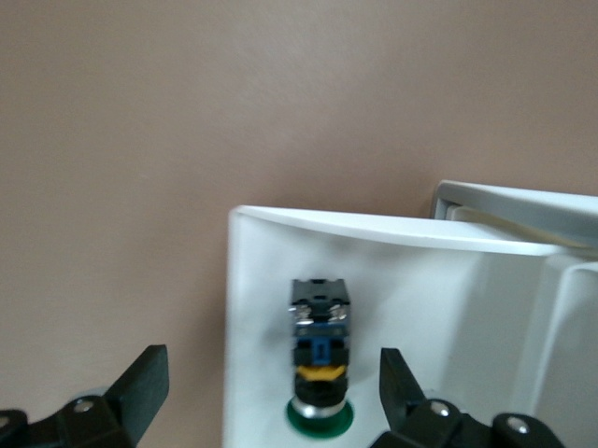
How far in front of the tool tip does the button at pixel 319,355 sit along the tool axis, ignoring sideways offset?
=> 0.9 inches
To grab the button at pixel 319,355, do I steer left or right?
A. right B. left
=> A
